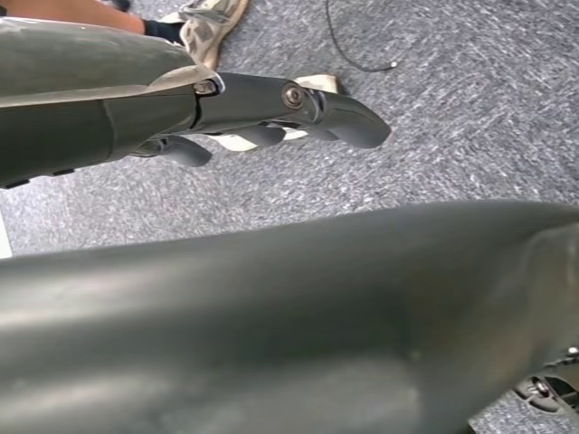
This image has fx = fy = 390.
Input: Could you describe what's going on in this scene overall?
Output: The view looks down past dark robot parts, including a mechanical hand with jointed fingers, towards a carpeted floor. A large, smooth, dark rounded part fills much of the lower half. Near the top, someone's bare lower leg and shoe are partly visible, and a thin dark cable lies on the floor.
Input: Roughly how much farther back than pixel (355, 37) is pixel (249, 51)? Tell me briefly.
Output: 135 millimeters more distance.
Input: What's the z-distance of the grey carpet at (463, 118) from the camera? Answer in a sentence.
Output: The grey carpet at (463, 118) sits about 550 millimeters away.
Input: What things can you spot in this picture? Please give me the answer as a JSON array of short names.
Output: ["robotic hand", "large dark rounded robot part", "carpet", "thin dark cable", "person's leg", "shoes"]
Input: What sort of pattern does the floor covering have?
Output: Mottled grey flecks
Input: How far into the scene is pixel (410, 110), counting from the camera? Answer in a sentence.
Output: I'd say 593 millimeters.
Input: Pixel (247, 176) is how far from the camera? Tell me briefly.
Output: 777 millimeters, roughly.
